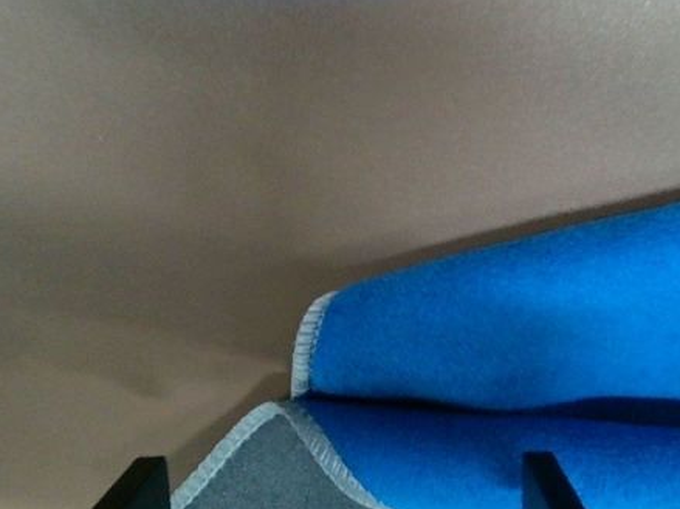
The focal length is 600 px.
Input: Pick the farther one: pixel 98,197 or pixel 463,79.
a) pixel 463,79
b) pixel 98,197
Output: b
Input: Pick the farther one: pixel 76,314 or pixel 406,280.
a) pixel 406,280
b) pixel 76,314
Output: b
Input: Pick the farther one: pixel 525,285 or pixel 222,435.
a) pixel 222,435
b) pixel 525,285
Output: a
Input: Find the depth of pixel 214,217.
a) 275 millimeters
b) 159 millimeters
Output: b
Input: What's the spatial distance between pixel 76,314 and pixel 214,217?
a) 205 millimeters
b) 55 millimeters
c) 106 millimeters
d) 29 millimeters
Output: b
